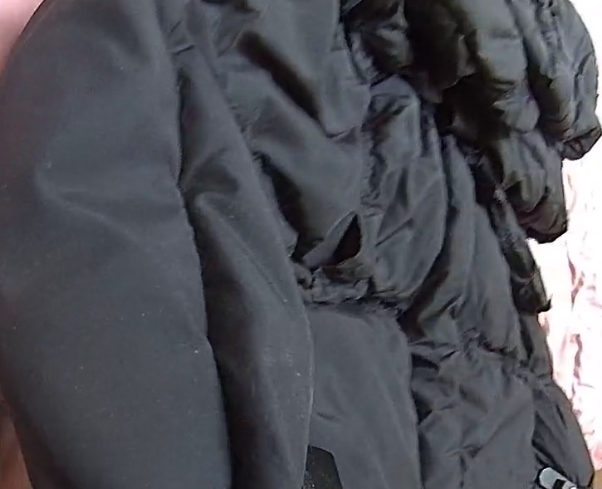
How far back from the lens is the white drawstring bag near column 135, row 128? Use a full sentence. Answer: I don't see a white drawstring bag.
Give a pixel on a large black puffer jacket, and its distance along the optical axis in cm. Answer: column 303, row 124, 20.4 centimetres
